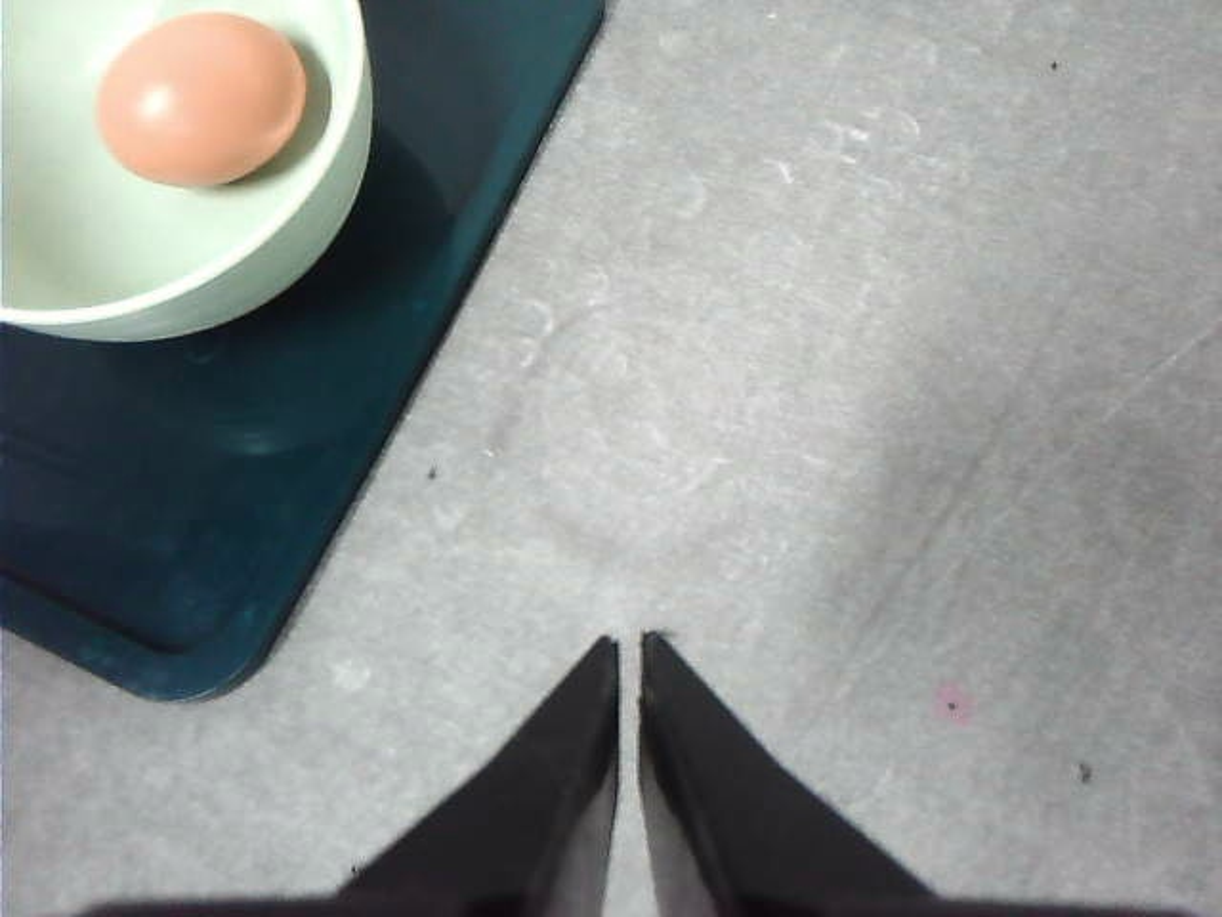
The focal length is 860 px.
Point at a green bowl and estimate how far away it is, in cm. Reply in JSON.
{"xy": [117, 256], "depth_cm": 24.9}
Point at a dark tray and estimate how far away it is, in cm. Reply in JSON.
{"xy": [180, 476], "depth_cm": 25.0}
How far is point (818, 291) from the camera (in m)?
0.264
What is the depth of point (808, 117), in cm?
27.9
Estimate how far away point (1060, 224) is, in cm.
26.8
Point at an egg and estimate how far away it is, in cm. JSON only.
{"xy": [201, 100], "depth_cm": 23.4}
